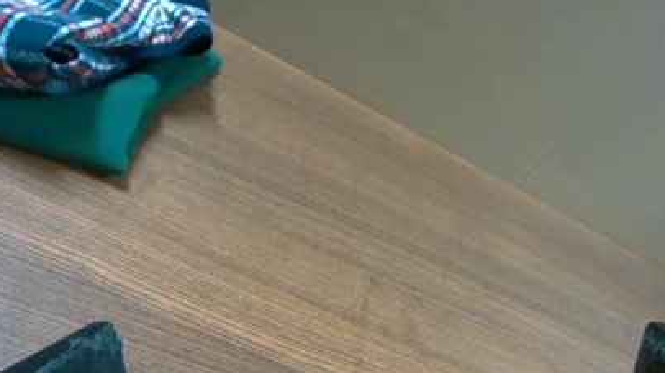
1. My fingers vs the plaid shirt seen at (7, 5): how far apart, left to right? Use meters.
Close to 0.209m left.
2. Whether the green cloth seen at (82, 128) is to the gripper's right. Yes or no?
no
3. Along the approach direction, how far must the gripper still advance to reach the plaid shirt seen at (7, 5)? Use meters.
Approx. 0.228m.
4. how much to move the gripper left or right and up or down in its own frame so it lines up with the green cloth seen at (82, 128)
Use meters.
It's 0.180m left and 0.049m down.
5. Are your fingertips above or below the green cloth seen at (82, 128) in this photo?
The fingertips appear below the green cloth seen at (82, 128) in the photo.
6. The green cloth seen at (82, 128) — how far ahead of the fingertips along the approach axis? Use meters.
That'd be 0.220m.
